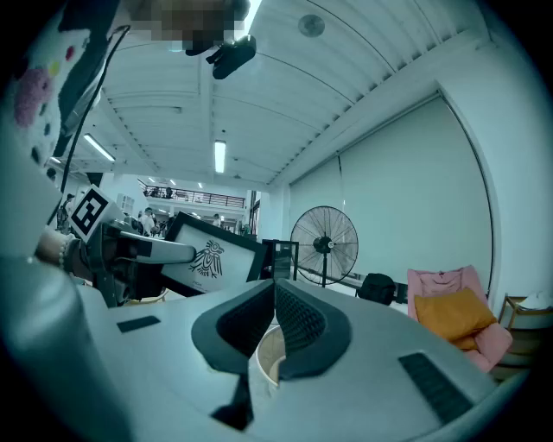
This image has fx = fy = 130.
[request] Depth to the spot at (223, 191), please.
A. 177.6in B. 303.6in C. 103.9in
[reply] A. 177.6in
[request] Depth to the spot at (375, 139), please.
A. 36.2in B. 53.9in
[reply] B. 53.9in
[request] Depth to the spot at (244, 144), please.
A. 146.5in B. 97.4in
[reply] B. 97.4in
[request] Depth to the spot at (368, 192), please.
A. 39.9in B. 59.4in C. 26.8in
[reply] B. 59.4in
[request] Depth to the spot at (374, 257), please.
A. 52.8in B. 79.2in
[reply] A. 52.8in
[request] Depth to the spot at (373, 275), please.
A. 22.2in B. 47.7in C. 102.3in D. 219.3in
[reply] B. 47.7in
